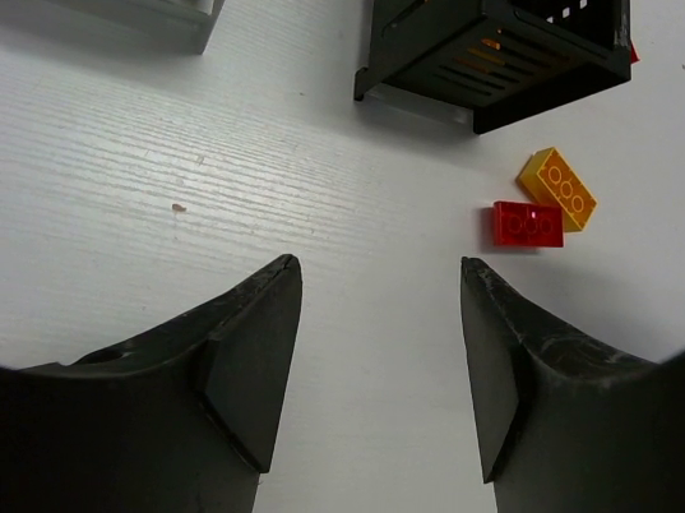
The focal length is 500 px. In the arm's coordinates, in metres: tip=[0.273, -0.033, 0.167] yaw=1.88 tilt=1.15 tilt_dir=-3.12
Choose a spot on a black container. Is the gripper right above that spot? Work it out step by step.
Black container: at (501, 5)
Where the gripper would land: (241, 283)
Offset right in the image ≈ 0.075 m
Offset up in the image ≈ 0.122 m
Image right, in the arm's axes = (cos(yaw), sin(yaw)) = (cos(1.88), sin(1.88)) = (-0.304, 0.953)
Image up, in the arm's axes = (-sin(yaw), cos(yaw)) = (-0.953, -0.304)
Move = offset right × image right + offset up × image up = 0.075 × (-0.304, 0.953) + 0.122 × (-0.953, -0.304) = (-0.139, 0.034) m
Target = tip + move = (0.273, -0.033) + (-0.139, 0.034) = (0.134, 0.001) m
Length of the move = √((-0.139)² + 0.034²) = 0.143 m
Lined up (within 0.02 m)? 0.143 ≥ 0.02, so no
